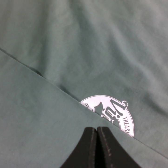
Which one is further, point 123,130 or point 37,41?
point 37,41

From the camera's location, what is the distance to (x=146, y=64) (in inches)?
11.40

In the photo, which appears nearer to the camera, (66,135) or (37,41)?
(66,135)

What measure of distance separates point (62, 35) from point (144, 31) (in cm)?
12.0

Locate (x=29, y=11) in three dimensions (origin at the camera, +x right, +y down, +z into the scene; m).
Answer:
(-0.083, -0.110, 0.329)

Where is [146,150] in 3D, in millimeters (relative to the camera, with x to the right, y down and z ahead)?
(74, 79, 249)

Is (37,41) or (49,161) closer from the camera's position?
(49,161)

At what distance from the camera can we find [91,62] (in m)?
0.293

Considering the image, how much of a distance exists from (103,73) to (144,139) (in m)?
0.100

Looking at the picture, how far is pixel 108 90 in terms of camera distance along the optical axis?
0.278 m

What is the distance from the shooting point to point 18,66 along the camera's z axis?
29.5cm

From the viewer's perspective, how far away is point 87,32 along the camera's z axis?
0.310 metres

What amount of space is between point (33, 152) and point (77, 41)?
16.0cm

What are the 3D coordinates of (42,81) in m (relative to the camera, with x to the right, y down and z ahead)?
(-0.056, -0.004, 0.285)

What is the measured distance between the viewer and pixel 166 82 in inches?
11.00

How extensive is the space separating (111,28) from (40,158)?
202 millimetres

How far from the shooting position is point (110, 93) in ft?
0.907

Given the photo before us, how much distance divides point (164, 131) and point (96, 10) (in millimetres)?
198

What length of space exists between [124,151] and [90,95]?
0.625 ft

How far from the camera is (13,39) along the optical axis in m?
0.311

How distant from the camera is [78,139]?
0.257 meters
